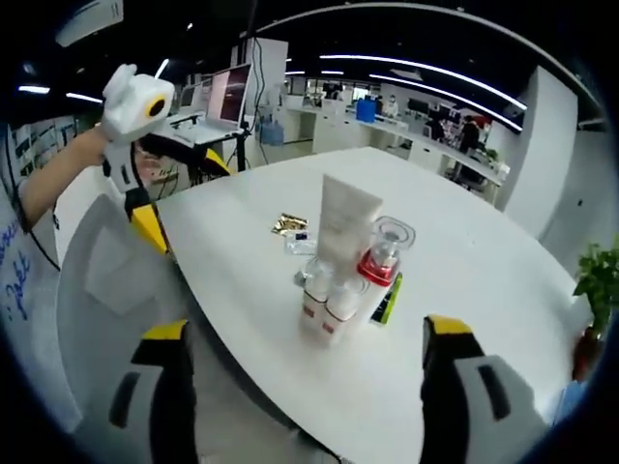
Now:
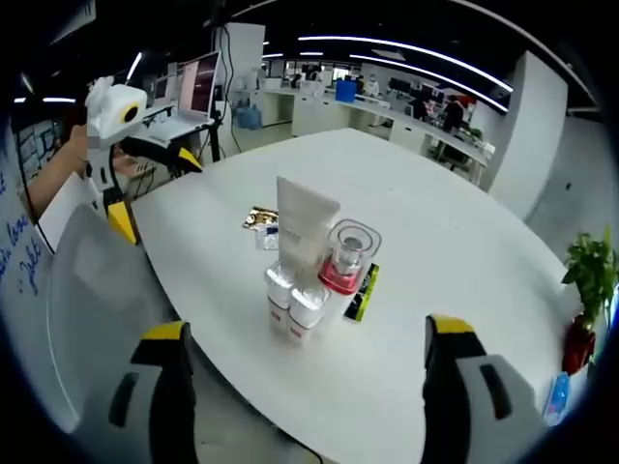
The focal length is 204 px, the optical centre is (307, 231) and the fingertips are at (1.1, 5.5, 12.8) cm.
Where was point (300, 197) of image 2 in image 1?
[344, 193]
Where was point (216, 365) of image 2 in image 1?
[240, 364]
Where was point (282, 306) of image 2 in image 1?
[319, 299]
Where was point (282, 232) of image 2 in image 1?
[323, 228]
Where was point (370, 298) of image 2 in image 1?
[394, 303]
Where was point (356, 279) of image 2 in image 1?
[392, 272]
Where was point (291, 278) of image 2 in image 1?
[332, 269]
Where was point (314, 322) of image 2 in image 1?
[350, 314]
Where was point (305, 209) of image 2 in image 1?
[348, 204]
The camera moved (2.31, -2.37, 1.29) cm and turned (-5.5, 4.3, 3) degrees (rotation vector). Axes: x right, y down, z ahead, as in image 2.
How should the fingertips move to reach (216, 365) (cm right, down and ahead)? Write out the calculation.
Match in image 1: (240, 364)
Lens distortion: too large to triangulate
Depth by eye ≈ 19.4 cm
Right of the camera ≈ -11.4 cm
Down from the camera ≈ 16.8 cm
Offset = (right, down, depth) − fingertips = (-11.4, 16.8, 19.4) − (1.1, 5.5, 12.8) = (-12.5, 11.3, 6.6) cm
Between the fingers? no
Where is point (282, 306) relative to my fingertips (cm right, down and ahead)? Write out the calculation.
Match in image 1: (319, 299)
Lens distortion: small
Corrected for the turn = (319, 299) rotated by (5.5, -4.3, -3) degrees = (306, 277)
Disparity in y = 277 − 306 = -29 px
Pixels from centre = 277 − 231 = 46 px
Depth = (focal length × move down − pixels from centre × move ahead) / disparity = (204 × (-2.37) − 46 × 1.29) / (-29) = (-483.48 − 59.34) / (-29) = -542.82 / (-29) = 18.7 cm
Right of the camera ≈ -2.4 cm
Down from the camera ≈ 7.3 cm
Offset = (right, down, depth) − fingertips = (-2.4, 7.3, 18.7) − (1.1, 5.5, 12.8) = (-3.5, 1.8, 5.9) cm
Between the fingers? no
